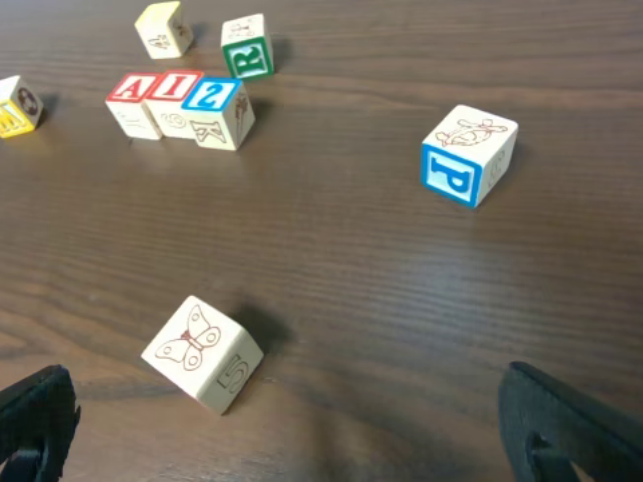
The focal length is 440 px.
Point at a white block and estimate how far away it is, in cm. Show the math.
Position in the image: (166, 34)
Endpoints: (142, 40), (184, 23)
Size in pixels = √((184 − 142)² + (40 − 23)²) = 45 px
Physical size ≈ 3.6 cm
Distance = focal length × physical size ÷ size in pixels = 440 × 3.6 ÷ 45 = 35.2 cm
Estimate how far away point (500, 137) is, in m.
0.18
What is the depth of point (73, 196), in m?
0.28
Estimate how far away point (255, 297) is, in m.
0.20
